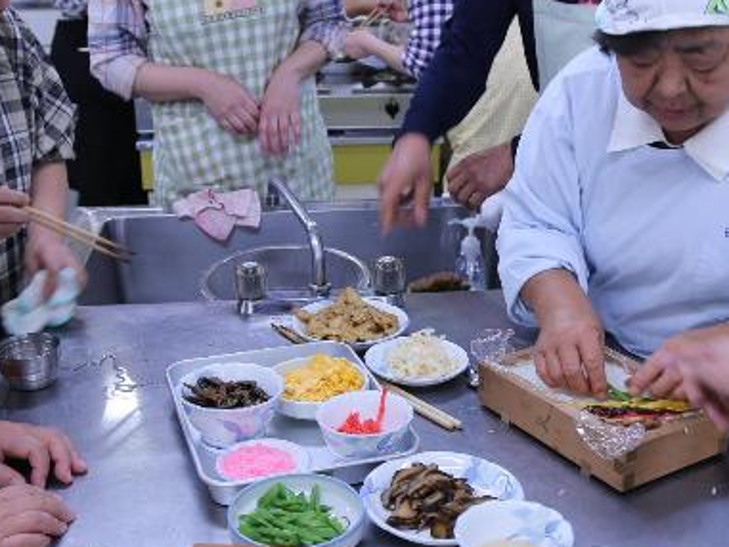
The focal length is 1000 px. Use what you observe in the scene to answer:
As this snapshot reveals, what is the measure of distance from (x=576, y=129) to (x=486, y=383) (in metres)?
0.50

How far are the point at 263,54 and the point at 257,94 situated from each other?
0.12m

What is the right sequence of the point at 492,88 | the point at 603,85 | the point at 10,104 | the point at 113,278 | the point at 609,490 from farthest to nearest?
1. the point at 492,88
2. the point at 113,278
3. the point at 10,104
4. the point at 603,85
5. the point at 609,490

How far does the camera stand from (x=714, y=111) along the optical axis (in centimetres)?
164

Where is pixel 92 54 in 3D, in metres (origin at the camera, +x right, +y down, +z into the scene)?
(-0.78, -0.63, 2.94)

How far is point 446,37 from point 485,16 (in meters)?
0.11

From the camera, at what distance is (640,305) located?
1.79 metres

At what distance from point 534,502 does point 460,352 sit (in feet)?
1.49

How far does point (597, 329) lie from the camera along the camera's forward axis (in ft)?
5.35

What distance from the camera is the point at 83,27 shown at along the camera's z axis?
4278 mm

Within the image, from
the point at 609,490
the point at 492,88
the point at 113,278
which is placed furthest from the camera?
the point at 492,88

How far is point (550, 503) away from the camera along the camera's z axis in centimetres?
141

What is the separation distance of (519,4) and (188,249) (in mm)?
1042

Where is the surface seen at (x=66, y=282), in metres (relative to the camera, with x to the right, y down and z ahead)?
(-0.58, 0.02, 1.96)

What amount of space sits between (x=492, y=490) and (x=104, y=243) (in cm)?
115

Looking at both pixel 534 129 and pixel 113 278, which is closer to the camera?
pixel 534 129

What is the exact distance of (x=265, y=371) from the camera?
1.69 metres

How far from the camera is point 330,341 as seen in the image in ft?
6.11

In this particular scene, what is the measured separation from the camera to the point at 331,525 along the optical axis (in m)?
1.30

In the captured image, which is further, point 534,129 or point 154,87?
point 154,87

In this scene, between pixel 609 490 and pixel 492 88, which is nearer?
pixel 609 490

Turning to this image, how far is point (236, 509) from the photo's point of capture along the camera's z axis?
133 cm

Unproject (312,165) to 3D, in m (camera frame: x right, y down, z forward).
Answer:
(-0.16, -0.34, 3.17)
